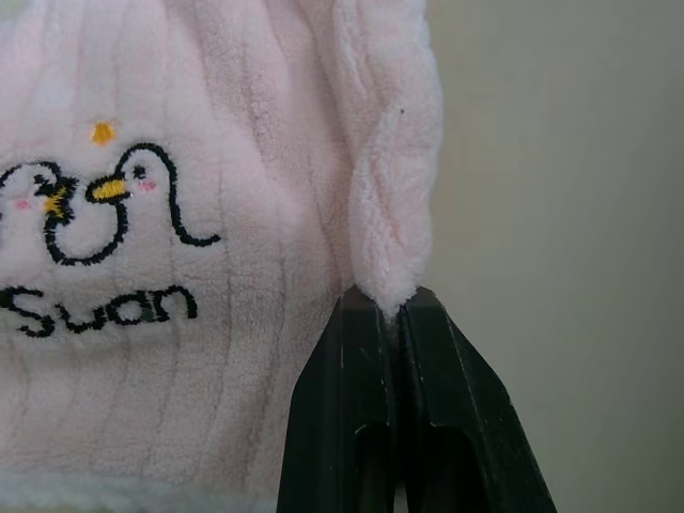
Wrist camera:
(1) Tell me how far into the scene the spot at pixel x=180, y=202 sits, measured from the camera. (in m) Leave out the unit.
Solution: 0.101
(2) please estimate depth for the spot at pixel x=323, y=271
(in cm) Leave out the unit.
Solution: 9.5
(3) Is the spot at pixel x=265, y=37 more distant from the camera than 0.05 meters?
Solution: yes
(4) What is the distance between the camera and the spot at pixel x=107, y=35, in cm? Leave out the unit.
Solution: 11.9
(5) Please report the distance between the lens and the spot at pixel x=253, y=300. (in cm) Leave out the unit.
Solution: 9.6
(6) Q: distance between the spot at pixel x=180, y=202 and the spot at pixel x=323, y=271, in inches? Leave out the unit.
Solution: 1.5
